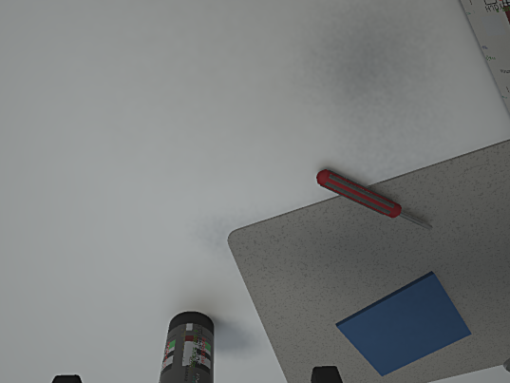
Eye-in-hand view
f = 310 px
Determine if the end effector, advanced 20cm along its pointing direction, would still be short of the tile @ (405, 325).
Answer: no
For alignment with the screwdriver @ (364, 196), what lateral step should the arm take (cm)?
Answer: 11.1cm to the right, roughly.
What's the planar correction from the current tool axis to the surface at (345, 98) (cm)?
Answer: That's 9.2cm to the right and 8.2cm up.
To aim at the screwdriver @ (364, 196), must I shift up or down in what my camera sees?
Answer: The answer is up.
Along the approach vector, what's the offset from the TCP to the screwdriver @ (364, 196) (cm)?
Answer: 12.3cm.
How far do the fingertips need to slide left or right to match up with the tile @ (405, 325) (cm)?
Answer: Should be 18.2cm to the right.
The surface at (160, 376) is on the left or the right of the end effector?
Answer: Easy: left.
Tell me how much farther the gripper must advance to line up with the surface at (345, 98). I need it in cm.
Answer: 13.8cm or so.
